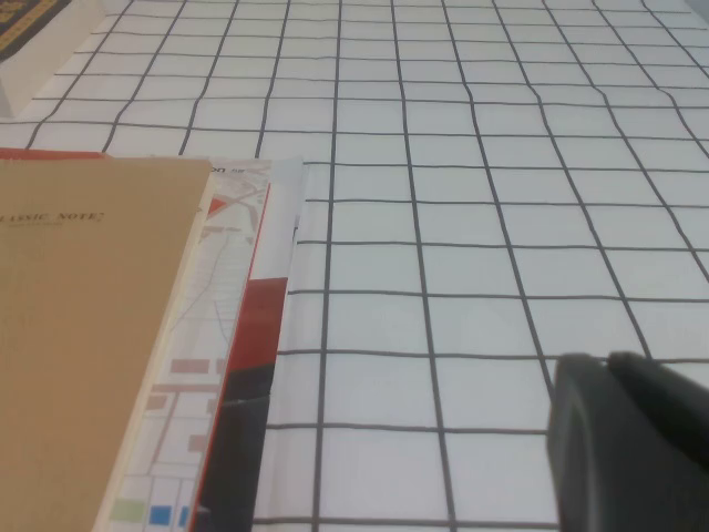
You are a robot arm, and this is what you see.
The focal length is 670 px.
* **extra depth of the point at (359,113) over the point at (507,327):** 146 mm
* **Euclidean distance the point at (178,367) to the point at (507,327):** 144 mm
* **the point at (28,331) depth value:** 273 mm
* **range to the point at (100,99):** 459 mm
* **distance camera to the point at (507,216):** 364 mm
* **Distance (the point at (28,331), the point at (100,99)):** 237 mm
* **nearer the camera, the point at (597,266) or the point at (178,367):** The point at (178,367)
